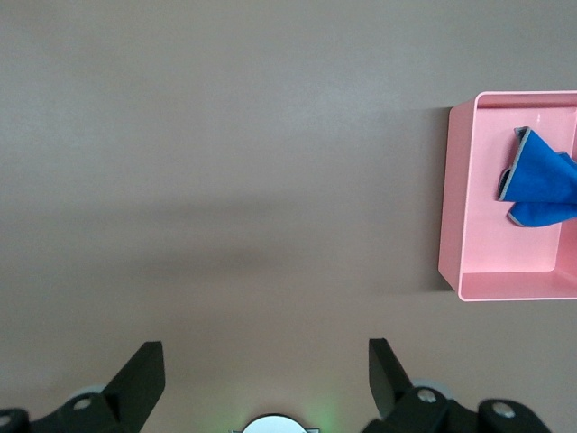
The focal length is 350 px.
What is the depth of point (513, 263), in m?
0.647
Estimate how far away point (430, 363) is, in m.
0.691
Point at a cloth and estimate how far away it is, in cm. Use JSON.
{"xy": [539, 180], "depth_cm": 56.3}
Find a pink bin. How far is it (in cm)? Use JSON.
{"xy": [493, 259], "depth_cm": 64.5}
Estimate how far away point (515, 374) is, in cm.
69.6
